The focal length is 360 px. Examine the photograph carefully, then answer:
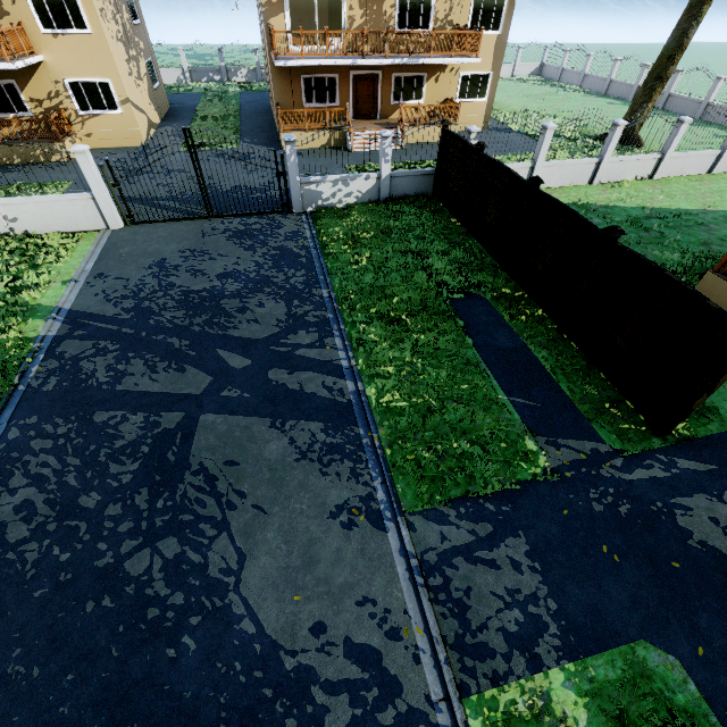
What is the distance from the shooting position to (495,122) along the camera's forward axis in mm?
24406

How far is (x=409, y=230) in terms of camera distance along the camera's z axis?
1263 centimetres

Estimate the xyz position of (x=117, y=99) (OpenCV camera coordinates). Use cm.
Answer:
(-1222, -1312, 1806)

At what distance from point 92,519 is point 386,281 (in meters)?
8.22

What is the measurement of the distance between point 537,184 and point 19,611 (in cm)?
1240

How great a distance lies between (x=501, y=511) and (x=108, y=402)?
7.68m

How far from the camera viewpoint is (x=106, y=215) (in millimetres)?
12336

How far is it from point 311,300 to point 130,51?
827 inches

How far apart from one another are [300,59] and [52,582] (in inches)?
794

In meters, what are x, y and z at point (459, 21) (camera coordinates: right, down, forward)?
(5.01, -17.89, 18.98)

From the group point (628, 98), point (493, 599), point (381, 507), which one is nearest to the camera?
point (493, 599)

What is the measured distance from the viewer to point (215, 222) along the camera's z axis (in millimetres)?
13141

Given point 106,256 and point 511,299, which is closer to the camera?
point 511,299

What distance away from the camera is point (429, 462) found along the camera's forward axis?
6.47m

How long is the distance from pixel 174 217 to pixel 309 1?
739 inches

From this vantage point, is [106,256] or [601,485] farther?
[106,256]

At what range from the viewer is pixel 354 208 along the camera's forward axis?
1357 cm

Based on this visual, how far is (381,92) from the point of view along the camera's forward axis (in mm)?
20391

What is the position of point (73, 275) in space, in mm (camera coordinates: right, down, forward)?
(-8540, -2590, 10695)

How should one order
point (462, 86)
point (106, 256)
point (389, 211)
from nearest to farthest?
point (106, 256), point (389, 211), point (462, 86)

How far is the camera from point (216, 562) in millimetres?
5309

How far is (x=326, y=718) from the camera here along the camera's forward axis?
4188 millimetres

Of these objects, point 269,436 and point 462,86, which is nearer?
point 269,436
